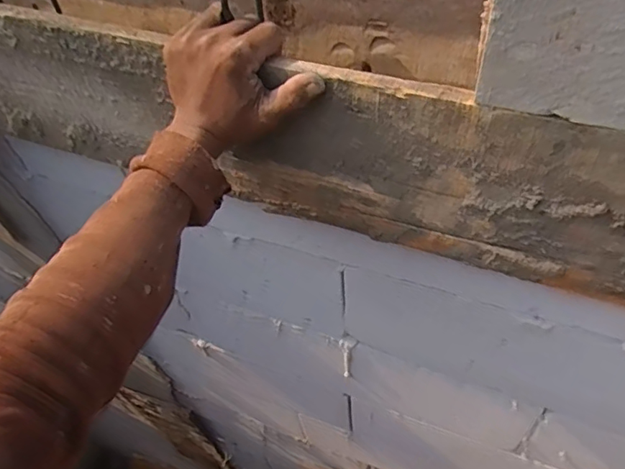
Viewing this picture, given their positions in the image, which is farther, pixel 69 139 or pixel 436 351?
pixel 436 351

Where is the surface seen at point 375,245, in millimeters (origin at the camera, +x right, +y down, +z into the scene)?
(67, 13, 547)

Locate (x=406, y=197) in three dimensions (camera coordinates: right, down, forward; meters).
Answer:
(0.083, -0.031, 0.457)

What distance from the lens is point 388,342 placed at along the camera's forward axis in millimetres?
723

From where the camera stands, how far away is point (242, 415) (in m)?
1.339

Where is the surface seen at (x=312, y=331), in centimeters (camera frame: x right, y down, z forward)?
(0.0, 14.9, 77.6)

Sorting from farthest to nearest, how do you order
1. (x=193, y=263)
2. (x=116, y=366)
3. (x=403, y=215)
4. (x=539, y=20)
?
(x=193, y=263), (x=403, y=215), (x=116, y=366), (x=539, y=20)

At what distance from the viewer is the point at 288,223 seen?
1.976 ft

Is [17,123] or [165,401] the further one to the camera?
[165,401]

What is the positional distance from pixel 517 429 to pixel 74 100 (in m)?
0.734

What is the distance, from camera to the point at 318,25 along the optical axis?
48.9 cm

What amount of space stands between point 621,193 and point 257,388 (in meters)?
0.914

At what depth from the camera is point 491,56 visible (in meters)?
0.328

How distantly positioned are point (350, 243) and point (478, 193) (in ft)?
0.594

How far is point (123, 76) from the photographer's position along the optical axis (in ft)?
1.595

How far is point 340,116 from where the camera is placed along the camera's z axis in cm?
42.0

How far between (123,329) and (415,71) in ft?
1.087

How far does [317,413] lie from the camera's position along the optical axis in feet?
3.529

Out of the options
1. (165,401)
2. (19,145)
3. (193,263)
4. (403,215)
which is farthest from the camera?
(165,401)

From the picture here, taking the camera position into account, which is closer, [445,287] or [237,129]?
[237,129]

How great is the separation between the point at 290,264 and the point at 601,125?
0.412 meters

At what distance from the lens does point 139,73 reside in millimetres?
474

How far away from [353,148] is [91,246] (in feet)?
0.717
